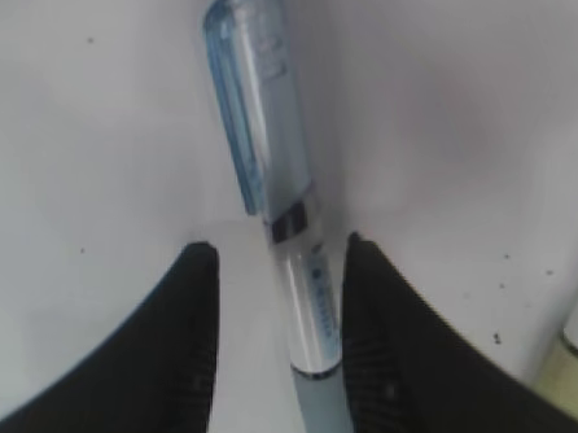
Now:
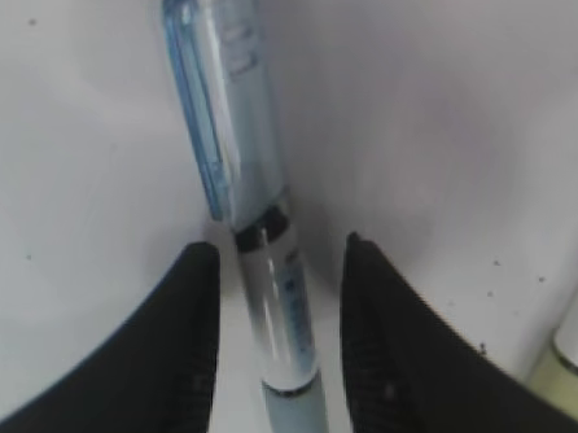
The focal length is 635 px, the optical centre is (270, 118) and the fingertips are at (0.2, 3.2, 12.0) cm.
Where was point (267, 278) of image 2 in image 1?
[295, 267]
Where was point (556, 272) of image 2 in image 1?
[563, 266]
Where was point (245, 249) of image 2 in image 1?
[278, 239]
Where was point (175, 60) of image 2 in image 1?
[215, 70]
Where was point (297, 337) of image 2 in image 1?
[323, 322]
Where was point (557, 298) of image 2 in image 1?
[565, 290]
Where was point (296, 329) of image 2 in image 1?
[322, 315]
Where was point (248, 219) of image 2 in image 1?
[277, 213]
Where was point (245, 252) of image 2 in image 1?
[277, 242]
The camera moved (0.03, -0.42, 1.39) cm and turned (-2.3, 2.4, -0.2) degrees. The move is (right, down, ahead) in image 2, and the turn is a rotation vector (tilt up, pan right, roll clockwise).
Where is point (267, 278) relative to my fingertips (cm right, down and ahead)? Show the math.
Same point in image 1: (295, 267)
Lens distortion: small
With the camera's turn undone = (295, 267) rotated by (2.3, -2.4, 0.2) degrees = (268, 240)
Parallax in y = 240 - 278 = -38 px
Pixels from centre = 240 - 118 = 122 px
Depth = (focal length · move down - pixels from centre · move ahead) / parallax = (635 · (-0.42) - 122 · 1.39) / (-38) = (-266.7 - 169.58) / (-38) = -436.28 / (-38) = 11.5 cm
Right of the camera = (x - centre x) · depth / focal length = (267 - 270) · 11.5 / 635 = -0.1 cm
Down from the camera = (y - centre y) · depth / focal length = (278 - 118) · 11.5 / 635 = 2.9 cm
From the fingertips = (right, down, depth) - fingertips = (-0.1, 2.9, 11.5) - (0.2, 3.2, 12.0) = (-0.3, -0.3, -0.5) cm
Would closing now pinch that exact spot? yes
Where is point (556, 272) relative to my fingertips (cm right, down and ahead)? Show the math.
Same point in image 1: (563, 266)
Lens distortion: small
With the camera's turn undone = (563, 266) rotated by (2.3, -2.4, 0.2) degrees = (529, 238)
Parallax in y = 238 - 272 = -34 px
Pixels from centre = 238 - 118 = 120 px
Depth = (focal length · move down - pixels from centre · move ahead) / parallax = (635 · (-0.42) - 120 · 1.39) / (-34) = (-266.7 - 166.8) / (-34) = -433.5 / (-34) = 12.8 cm
Right of the camera = (x - centre x) · depth / focal length = (556 - 270) · 12.8 / 635 = 5.8 cm
Down from the camera = (y - centre y) · depth / focal length = (272 - 118) · 12.8 / 635 = 3.1 cm
From the fingertips = (right, down, depth) - fingertips = (5.8, 3.1, 12.8) - (0.2, 3.2, 12.0) = (5.6, -0.1, 0.8) cm
Would closing now pinch that exact spot? no
